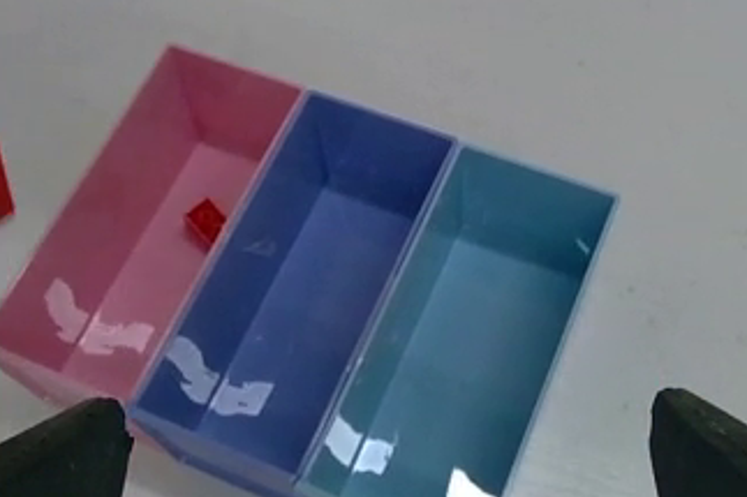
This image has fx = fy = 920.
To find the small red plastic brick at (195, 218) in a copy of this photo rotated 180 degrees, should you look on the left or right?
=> right
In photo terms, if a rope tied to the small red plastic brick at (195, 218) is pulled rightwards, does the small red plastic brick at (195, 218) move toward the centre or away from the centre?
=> toward the centre
